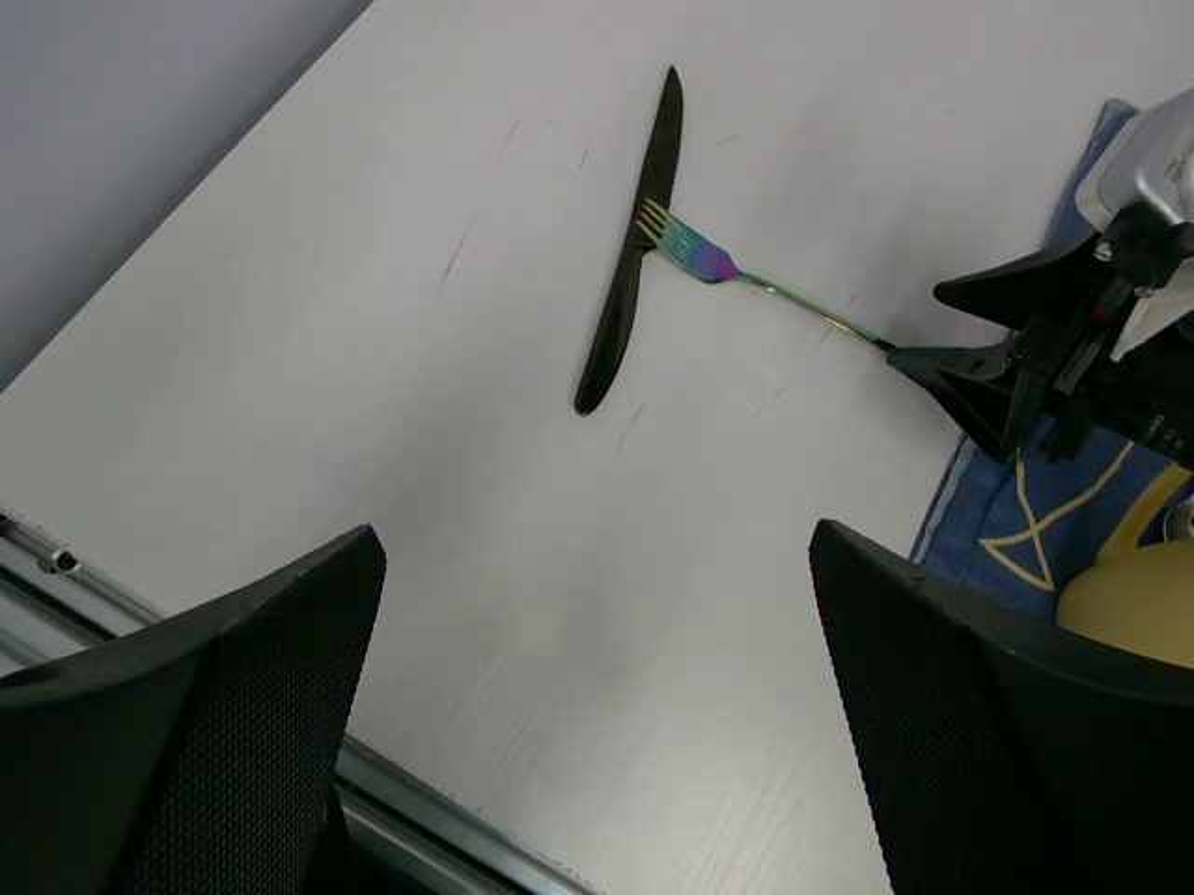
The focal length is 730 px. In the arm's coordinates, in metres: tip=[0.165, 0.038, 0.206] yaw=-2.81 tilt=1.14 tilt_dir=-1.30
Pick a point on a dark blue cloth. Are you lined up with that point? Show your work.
Dark blue cloth: pixel (976, 541)
Where the gripper would land, going straight down: (544, 598)
Gap right in the image ≈ 0.222 m
Gap up in the image ≈ 0.028 m
Image right, in the arm's axes = (cos(yaw), sin(yaw)) = (cos(-2.81), sin(-2.81)) = (-0.946, -0.326)
Image up, in the arm's axes = (-sin(yaw), cos(yaw)) = (0.326, -0.946)
Move = gap right × image right + gap up × image up = 0.222 × (-0.946, -0.326) + 0.028 × (0.326, -0.946) = (-0.201, -0.099) m
Target = tip + move = (0.165, 0.038) + (-0.201, -0.099) = (-0.036, -0.061) m
Length of the move = √((-0.201)² + (-0.099)²) = 0.224 m
Lined up (within 0.02 m)? 0.224 ≥ 0.02, so no
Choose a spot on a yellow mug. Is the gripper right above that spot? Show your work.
Yellow mug: pixel (1129, 601)
Where the gripper would land, going straight down: (544, 598)
Gap right in the image ≈ 0.262 m
Gap up in the image ≈ -0.006 m
Image right, in the arm's axes = (cos(yaw), sin(yaw)) = (cos(-2.81), sin(-2.81)) = (-0.946, -0.326)
Image up, in the arm's axes = (-sin(yaw), cos(yaw)) = (0.326, -0.946)
Move = gap right × image right + gap up × image up = 0.262 × (-0.946, -0.326) + (-0.006) × (0.326, -0.946) = (-0.250, -0.080) m
Target = tip + move = (0.165, 0.038) + (-0.250, -0.080) = (-0.085, -0.042) m
Length of the move = √((-0.250)² + (-0.080)²) = 0.262 m
Lined up (within 0.02 m)? 0.262 ≥ 0.02, so no
